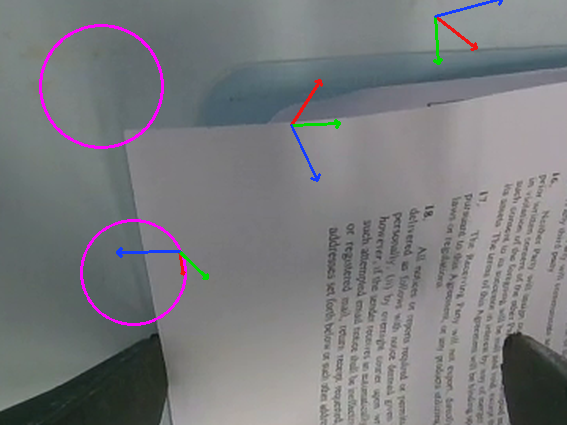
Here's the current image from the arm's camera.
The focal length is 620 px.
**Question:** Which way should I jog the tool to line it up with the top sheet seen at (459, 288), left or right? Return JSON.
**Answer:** {"estimate": "right"}

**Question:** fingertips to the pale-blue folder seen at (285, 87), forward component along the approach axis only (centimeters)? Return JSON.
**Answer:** {"estimate_cm": 3.4}

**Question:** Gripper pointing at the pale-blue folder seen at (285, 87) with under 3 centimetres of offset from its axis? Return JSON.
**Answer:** {"estimate": false}

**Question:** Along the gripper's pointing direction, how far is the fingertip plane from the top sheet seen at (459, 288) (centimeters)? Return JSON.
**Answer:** {"estimate_cm": 2.9}

